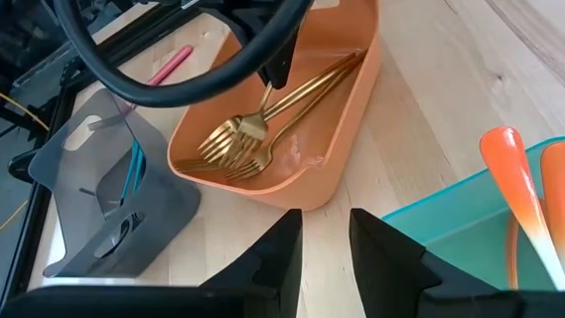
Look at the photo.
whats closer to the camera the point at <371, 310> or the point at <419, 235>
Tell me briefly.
The point at <371, 310>, it seems.
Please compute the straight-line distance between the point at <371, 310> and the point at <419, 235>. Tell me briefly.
Around 14cm, point to point.
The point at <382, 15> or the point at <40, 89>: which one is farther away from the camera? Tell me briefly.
It would be the point at <40, 89>.
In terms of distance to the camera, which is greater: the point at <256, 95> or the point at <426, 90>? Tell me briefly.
Looks like the point at <256, 95>.
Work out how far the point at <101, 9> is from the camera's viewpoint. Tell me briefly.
It's about 274cm away.
